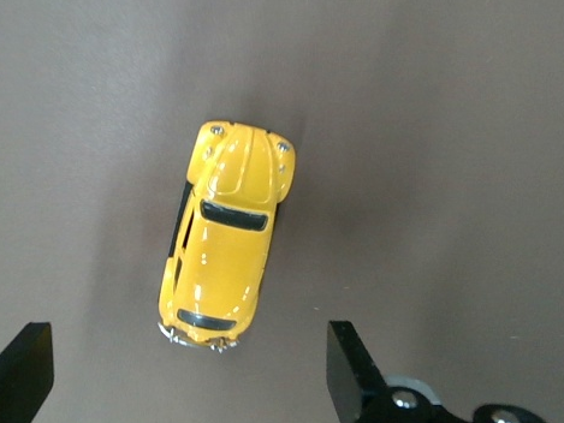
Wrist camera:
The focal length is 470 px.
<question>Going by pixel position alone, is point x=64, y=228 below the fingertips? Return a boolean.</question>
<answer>false</answer>
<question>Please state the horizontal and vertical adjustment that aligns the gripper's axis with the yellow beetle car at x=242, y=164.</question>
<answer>20 millimetres to the right, 54 millimetres up</answer>
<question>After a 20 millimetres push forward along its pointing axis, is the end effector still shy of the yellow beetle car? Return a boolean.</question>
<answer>true</answer>
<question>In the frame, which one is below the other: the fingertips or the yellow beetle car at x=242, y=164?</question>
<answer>the fingertips</answer>
